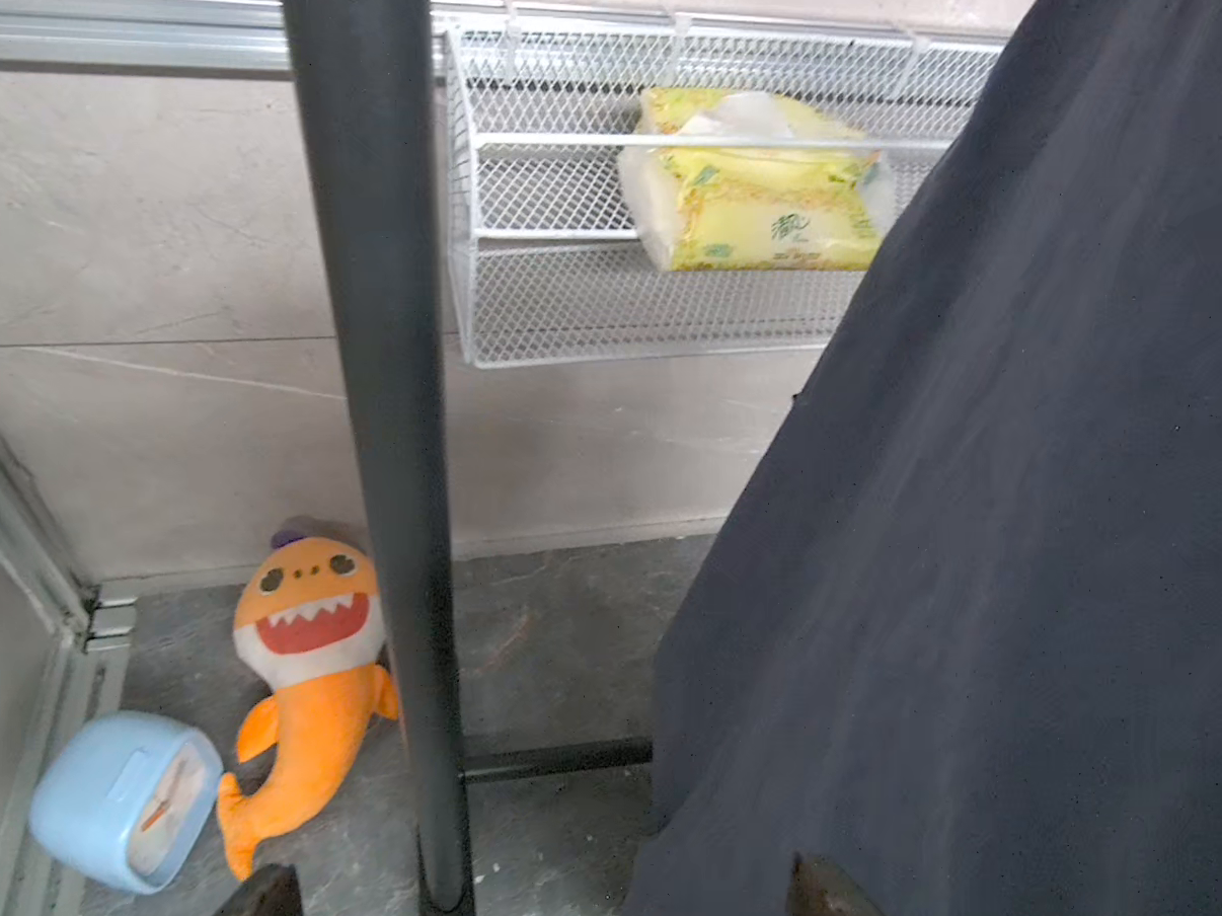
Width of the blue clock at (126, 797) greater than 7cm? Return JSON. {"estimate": true}
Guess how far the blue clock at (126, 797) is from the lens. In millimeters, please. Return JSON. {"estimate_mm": 415}
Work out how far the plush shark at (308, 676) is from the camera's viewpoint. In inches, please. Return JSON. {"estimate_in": 19.8}
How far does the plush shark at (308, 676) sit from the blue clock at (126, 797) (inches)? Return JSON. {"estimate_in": 5.1}
